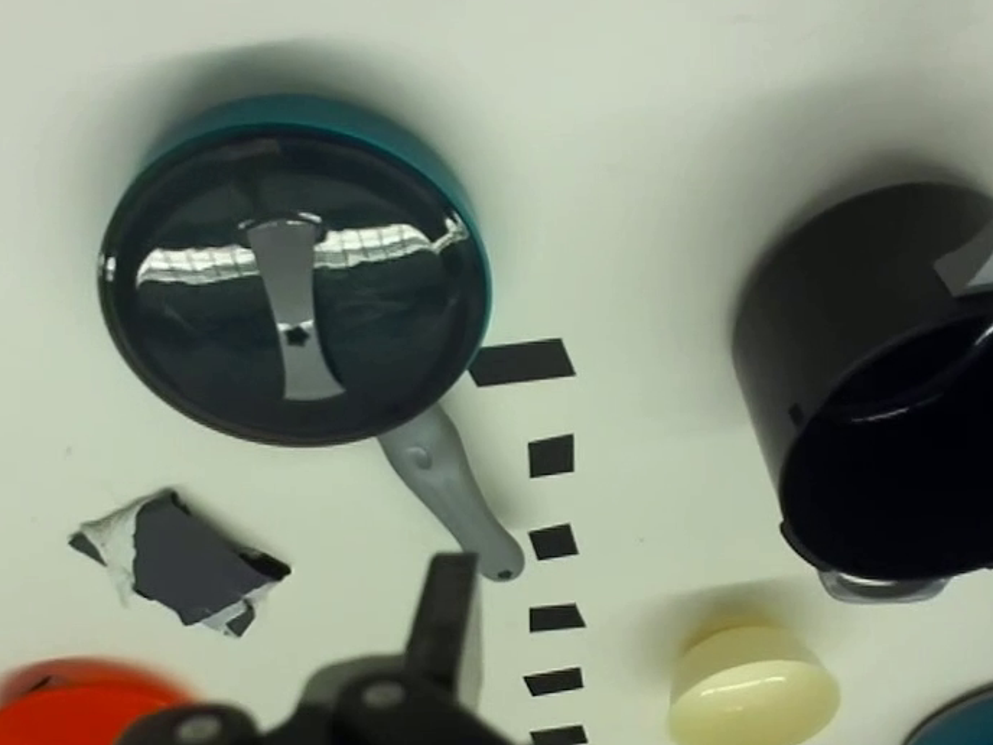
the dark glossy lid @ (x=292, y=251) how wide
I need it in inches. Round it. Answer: 4
